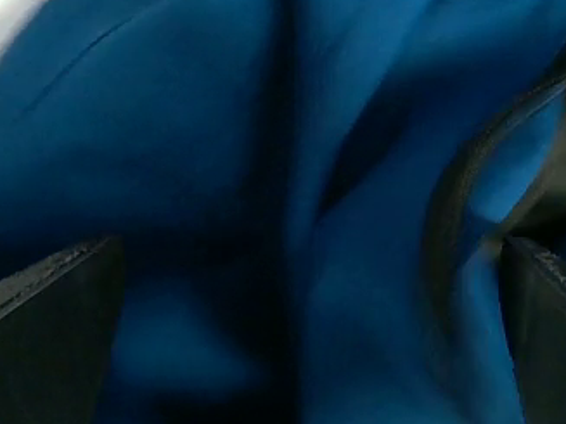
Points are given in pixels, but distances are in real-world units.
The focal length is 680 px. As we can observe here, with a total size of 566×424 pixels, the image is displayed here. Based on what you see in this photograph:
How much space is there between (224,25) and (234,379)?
0.087m

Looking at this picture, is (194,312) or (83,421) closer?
(83,421)

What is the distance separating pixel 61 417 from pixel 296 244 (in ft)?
0.183

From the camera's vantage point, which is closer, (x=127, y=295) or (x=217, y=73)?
(x=217, y=73)

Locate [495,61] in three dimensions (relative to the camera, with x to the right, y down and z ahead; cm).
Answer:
(4.7, -3.3, 14.6)

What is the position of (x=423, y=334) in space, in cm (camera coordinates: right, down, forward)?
(2.9, 2.5, 13.9)

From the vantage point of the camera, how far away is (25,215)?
0.156 metres

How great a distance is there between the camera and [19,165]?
148mm

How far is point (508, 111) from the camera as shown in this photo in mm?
140

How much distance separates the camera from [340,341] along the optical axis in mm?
147

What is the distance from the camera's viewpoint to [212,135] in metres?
0.148

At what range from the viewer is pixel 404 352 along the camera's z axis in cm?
14.2

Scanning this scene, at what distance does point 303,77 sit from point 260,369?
0.077m

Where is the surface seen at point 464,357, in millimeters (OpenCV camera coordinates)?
(37, 30, 139)

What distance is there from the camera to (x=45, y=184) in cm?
15.1

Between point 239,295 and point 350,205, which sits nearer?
point 350,205

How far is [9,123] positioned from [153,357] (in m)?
0.064

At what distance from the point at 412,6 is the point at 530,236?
4.05 inches

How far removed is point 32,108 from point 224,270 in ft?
0.190

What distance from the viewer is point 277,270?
0.518 ft

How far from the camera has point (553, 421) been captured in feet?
0.363
